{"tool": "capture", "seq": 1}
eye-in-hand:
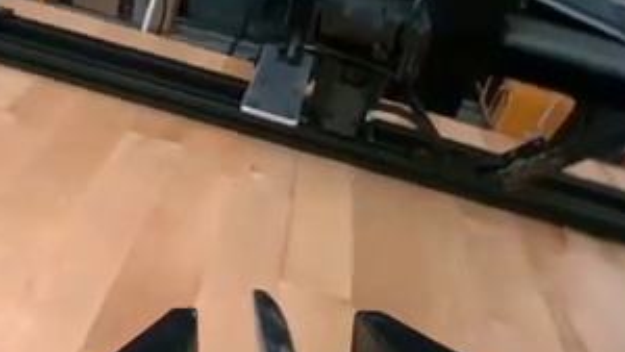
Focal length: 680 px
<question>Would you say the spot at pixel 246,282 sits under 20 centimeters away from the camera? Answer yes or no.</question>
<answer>no</answer>
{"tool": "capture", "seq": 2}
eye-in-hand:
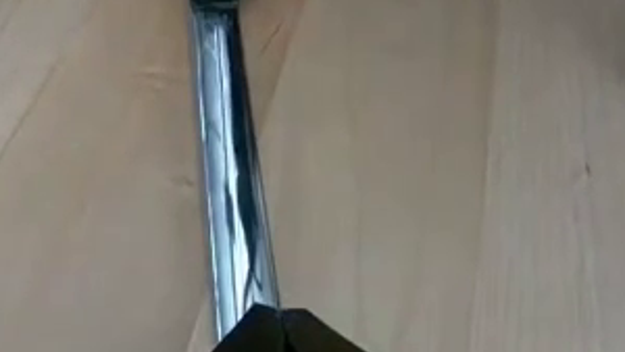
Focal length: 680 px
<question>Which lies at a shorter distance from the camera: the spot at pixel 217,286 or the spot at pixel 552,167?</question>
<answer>the spot at pixel 217,286</answer>
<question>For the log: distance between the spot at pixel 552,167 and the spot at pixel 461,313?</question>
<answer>around 3.8 centimeters</answer>
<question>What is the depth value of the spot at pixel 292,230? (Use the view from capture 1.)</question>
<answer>around 47.6 centimeters</answer>
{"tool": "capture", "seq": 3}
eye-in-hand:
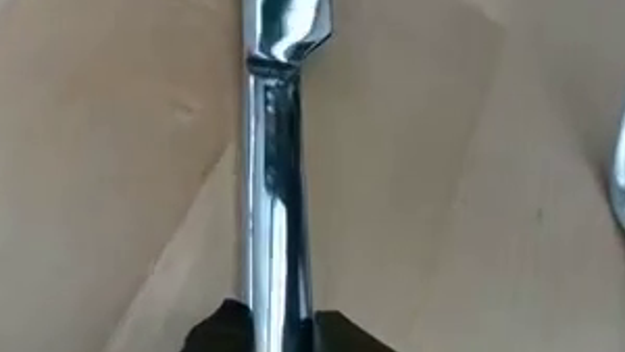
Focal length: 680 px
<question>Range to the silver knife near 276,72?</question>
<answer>around 11.6 centimeters</answer>
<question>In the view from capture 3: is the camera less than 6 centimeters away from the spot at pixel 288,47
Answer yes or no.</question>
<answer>no</answer>
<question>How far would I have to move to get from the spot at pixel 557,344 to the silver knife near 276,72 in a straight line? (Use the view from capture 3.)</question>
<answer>around 7.0 centimeters</answer>
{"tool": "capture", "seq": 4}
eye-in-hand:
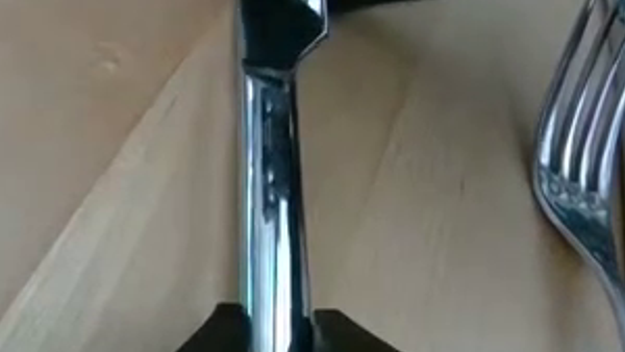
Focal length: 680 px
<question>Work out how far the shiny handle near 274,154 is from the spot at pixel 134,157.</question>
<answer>around 2.5 centimeters</answer>
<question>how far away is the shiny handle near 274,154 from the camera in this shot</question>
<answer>around 11.5 centimeters</answer>
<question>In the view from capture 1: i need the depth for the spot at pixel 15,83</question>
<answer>around 53.4 centimeters</answer>
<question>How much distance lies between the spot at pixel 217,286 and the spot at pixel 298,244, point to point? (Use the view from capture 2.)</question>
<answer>around 1.6 centimeters</answer>
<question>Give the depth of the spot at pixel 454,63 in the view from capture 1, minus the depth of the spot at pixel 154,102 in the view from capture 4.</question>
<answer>81.8 centimeters</answer>
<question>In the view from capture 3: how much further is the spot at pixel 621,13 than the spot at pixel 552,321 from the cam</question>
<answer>around 5.8 centimeters</answer>
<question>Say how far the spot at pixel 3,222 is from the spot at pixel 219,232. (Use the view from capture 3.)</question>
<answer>around 3.1 centimeters</answer>
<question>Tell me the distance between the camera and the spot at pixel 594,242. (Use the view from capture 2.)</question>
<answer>around 12.6 centimeters</answer>
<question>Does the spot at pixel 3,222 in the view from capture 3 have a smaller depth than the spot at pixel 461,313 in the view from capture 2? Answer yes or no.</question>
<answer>yes</answer>
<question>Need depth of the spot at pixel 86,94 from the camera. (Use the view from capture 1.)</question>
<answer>around 55.3 centimeters</answer>
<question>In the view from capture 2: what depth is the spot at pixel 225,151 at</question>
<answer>around 11.8 centimeters</answer>
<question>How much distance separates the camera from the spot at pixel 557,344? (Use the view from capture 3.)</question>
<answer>around 12.8 centimeters</answer>
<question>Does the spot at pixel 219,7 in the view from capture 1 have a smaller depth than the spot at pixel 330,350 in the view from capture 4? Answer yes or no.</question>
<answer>no</answer>
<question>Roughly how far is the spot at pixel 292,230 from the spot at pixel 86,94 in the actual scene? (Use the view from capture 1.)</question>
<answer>around 22.0 centimeters</answer>
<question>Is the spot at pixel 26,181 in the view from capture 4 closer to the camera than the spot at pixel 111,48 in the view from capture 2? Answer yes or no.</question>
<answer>yes</answer>
